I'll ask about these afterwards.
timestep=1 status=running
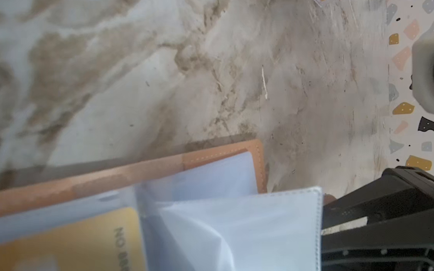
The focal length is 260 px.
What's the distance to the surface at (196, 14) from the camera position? 0.128 m
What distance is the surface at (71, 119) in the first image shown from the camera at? 0.084 m
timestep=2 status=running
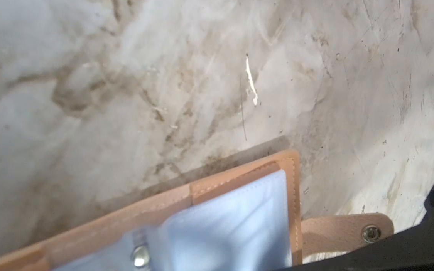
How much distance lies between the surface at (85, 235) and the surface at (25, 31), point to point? 0.050 m
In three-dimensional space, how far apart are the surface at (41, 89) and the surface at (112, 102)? 0.017 m
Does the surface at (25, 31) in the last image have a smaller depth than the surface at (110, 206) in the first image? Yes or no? yes
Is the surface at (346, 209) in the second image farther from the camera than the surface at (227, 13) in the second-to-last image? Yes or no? yes
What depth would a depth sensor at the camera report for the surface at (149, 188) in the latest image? 0.086 m
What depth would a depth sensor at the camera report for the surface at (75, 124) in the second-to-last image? 0.085 m
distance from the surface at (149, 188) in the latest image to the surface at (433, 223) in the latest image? 0.109 m
